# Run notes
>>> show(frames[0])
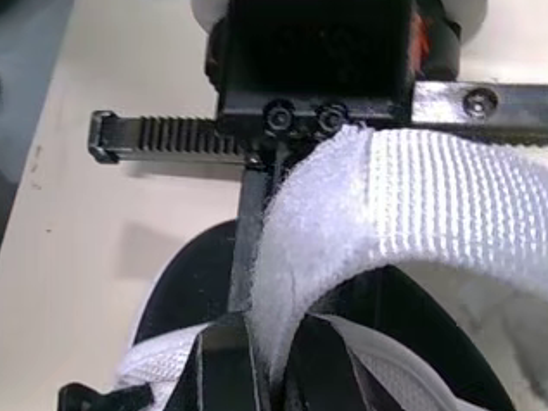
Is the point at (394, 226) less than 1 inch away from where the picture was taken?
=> No.
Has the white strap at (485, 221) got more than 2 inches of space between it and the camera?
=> Yes.
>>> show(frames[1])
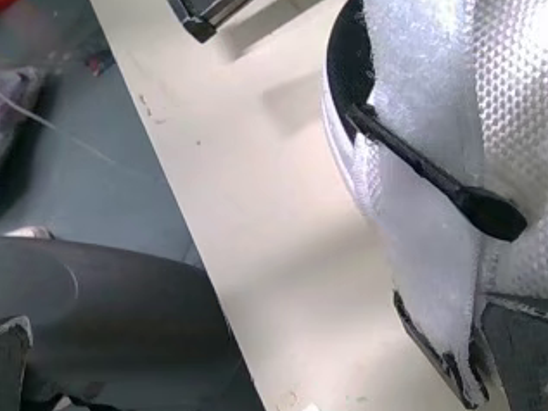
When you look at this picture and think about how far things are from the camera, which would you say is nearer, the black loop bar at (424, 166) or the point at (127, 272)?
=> The black loop bar at (424, 166).
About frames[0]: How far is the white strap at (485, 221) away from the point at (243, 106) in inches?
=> 2.8 inches.
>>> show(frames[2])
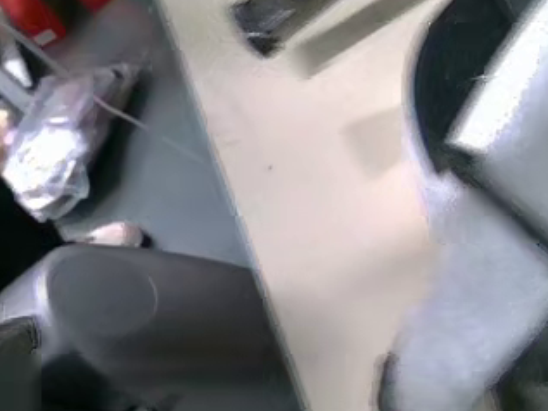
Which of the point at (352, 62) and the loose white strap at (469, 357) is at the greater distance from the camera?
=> The point at (352, 62).
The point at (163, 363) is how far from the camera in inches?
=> 12.7 inches.
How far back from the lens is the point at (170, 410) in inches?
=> 13.1 inches.
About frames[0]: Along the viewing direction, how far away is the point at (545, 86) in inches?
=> 5.3 inches.
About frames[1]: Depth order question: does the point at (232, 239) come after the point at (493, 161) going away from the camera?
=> Yes.
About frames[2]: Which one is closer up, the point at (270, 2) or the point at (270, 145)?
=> The point at (270, 2).
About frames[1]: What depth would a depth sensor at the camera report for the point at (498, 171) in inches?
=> 3.9 inches.
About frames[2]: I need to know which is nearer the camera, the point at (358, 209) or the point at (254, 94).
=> The point at (358, 209).
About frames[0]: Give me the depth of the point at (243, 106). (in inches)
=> 5.1 inches.
